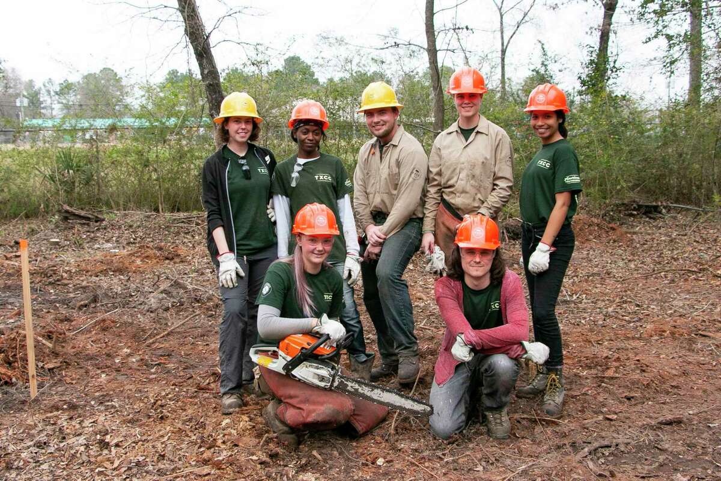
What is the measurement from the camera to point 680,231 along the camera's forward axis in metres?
9.22

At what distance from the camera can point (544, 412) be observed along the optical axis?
3650mm

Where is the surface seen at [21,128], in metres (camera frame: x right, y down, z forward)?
(-6.21, -2.06, 10.68)

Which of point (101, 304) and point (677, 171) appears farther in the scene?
point (677, 171)

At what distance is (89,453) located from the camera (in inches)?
126

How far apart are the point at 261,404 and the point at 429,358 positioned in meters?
1.46

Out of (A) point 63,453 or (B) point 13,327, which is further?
(B) point 13,327

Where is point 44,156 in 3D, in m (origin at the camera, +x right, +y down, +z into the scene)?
(-5.56, -1.49, 10.25)

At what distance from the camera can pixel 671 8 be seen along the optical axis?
10578 mm

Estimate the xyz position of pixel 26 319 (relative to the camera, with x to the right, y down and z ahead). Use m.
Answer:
(-2.18, 0.52, 3.81)

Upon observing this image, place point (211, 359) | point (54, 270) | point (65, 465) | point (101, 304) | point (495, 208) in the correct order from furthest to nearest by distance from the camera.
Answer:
point (54, 270), point (101, 304), point (211, 359), point (495, 208), point (65, 465)

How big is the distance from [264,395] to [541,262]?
199 cm

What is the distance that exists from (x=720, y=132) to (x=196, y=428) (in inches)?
376

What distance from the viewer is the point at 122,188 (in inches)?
398

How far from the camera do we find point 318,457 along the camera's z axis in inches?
127

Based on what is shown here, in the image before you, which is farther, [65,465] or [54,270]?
[54,270]

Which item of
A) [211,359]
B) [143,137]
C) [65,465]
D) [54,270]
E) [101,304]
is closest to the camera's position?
[65,465]

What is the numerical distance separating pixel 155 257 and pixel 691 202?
902cm

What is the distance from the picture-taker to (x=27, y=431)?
135 inches

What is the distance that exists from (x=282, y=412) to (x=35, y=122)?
977 cm

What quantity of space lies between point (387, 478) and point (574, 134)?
335 inches

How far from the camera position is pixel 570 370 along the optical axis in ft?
14.2

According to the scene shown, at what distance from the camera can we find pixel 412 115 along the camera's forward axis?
10117mm
